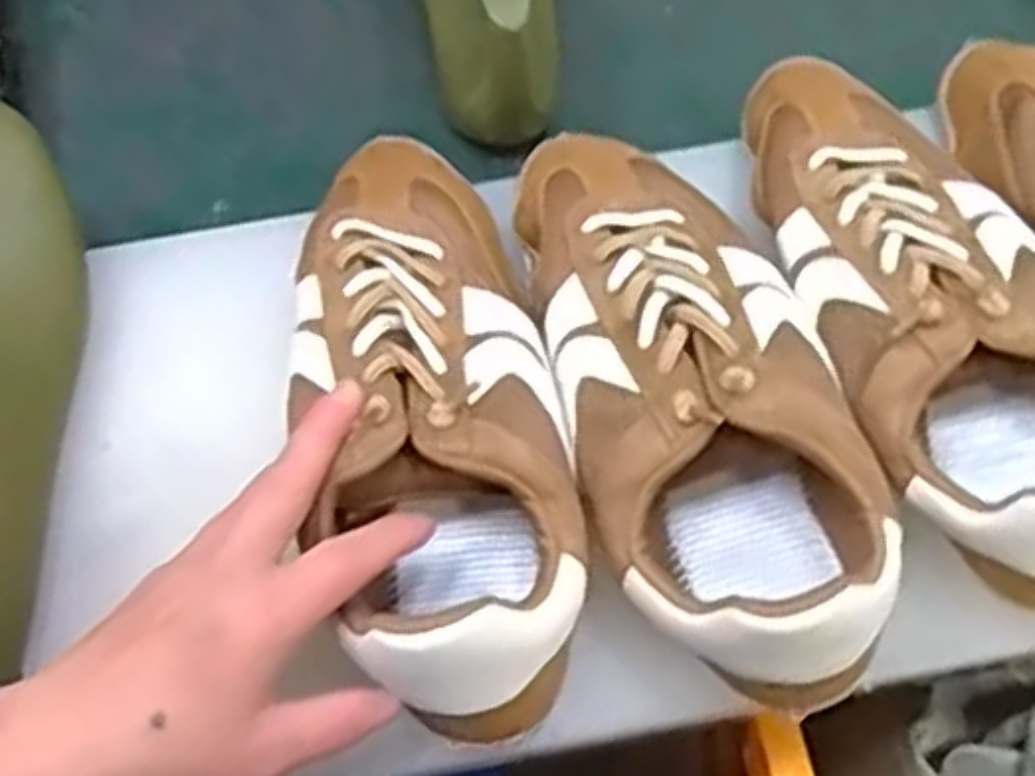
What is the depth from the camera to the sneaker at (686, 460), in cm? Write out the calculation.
Opposite edges: (555, 136), (836, 702)
Physical size parallel to the image plane ≈ 23.8 cm
Size in the image = √((836 − 555)² + (702 − 136)²) = 632 px
Focal length ≈ 1180 px
Distance from the camera = focal length × physical size ÷ size in the image = 1180 × 23.8 ÷ 632 = 44.4 cm
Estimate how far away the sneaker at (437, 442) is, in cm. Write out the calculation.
Opposite edges: (366, 142), (501, 742)
Physical size parallel to the image plane ≈ 23.6 cm
Size in the image = √((501 − 366)² + (742 − 142)²) = 615 px
Distance from the camera = focal length × physical size ÷ size in the image = 1180 × 23.6 ÷ 615 = 45.3 cm
